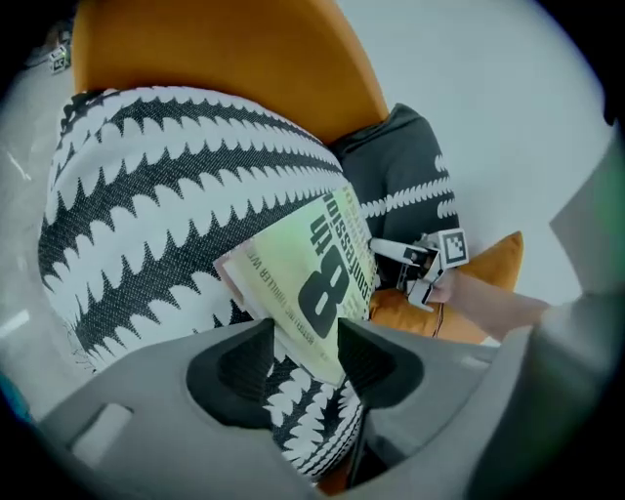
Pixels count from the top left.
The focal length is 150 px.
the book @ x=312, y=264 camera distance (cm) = 13
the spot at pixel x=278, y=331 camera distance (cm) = 10
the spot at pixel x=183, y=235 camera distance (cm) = 8
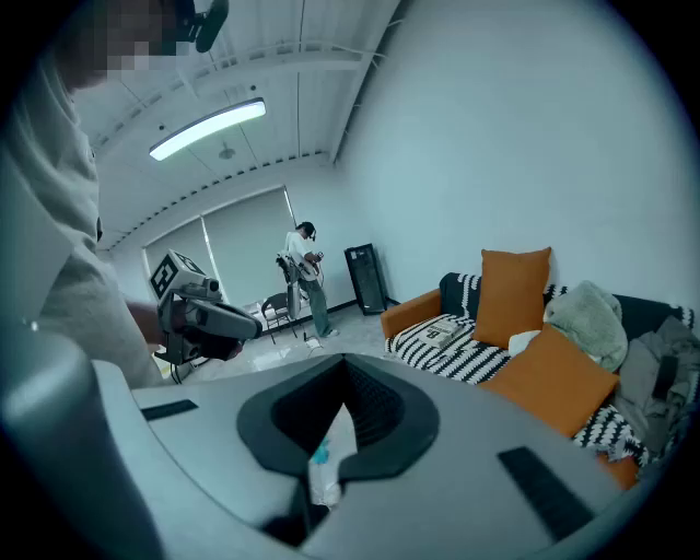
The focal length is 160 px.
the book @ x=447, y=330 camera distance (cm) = 92
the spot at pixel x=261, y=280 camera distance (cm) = 282
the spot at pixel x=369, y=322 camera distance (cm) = 229
